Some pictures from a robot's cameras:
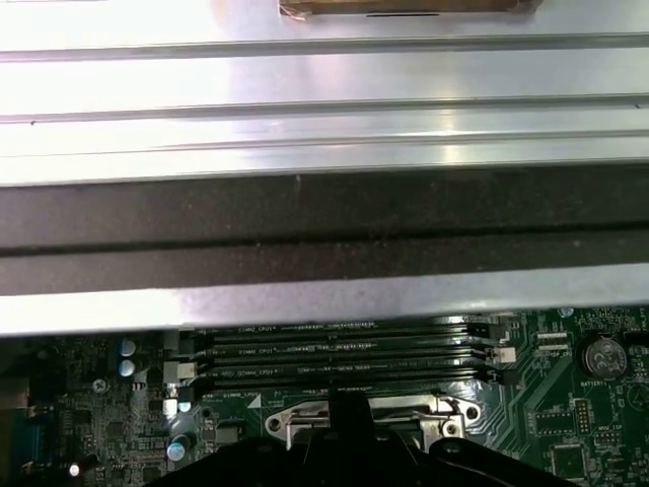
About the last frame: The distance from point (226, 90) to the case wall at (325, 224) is 20.9 cm.
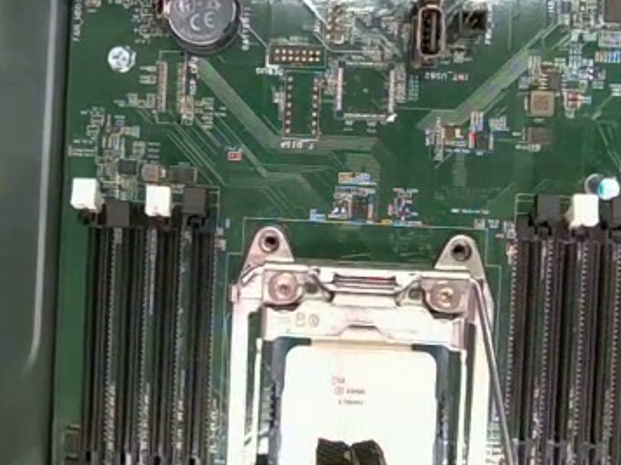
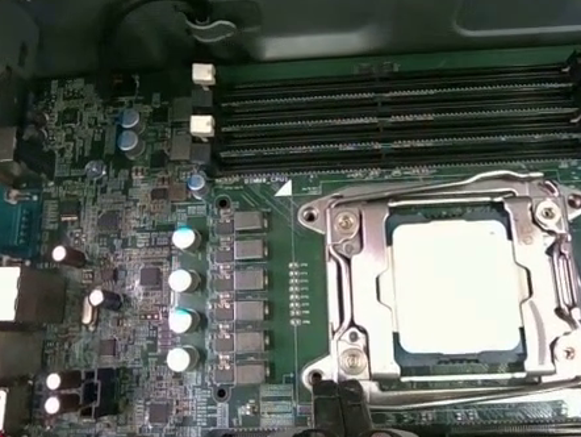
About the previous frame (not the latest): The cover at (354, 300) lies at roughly 19.8 cm from the camera.
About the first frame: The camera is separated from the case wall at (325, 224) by 5.0 cm.
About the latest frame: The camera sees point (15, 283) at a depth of 16.4 cm.
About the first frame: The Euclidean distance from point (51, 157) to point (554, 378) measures 29.3 cm.
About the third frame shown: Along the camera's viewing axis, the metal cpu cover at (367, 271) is 17.6 cm out.
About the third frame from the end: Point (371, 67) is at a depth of 23.4 cm.
